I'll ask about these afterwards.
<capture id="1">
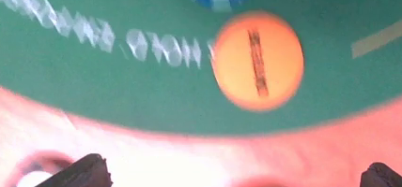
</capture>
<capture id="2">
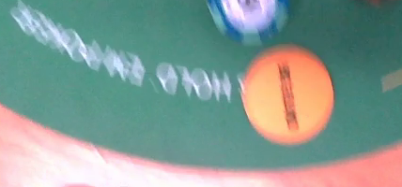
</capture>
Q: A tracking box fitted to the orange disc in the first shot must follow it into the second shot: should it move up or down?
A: down
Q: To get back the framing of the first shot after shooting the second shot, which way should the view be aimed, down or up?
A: down
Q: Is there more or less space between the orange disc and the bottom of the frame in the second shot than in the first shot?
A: less
